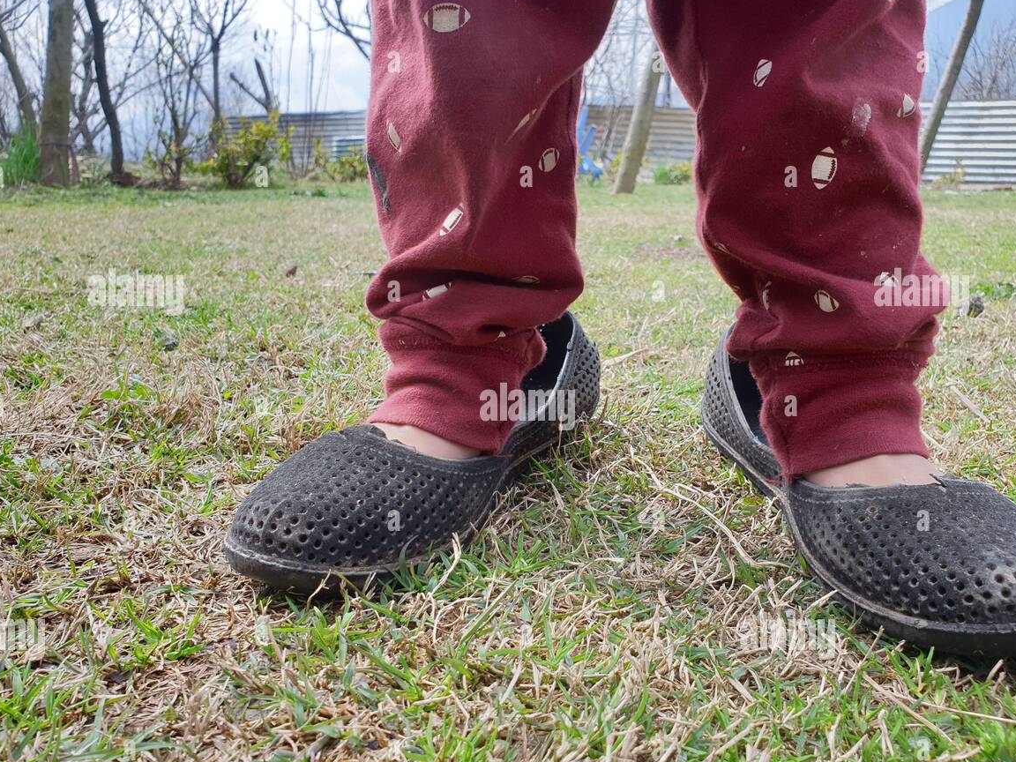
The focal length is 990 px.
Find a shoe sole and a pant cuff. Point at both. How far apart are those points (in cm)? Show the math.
Shoe sole: pixel (923, 627), depth ≈ 38.3 cm
Pant cuff: pixel (840, 409), depth ≈ 44.3 cm
Offset across the image ≈ 8.8 cm
Depth offset = 44.3 − 38.3 = 6.0 cm
Straight-line distance = √(offset across the image² + depth offset²) = √(8.8² + 6.0²) = 10.7 cm
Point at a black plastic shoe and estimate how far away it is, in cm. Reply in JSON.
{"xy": [913, 544], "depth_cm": 39.8}
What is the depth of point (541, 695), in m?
0.364
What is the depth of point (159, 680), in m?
0.372
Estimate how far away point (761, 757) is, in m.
0.334
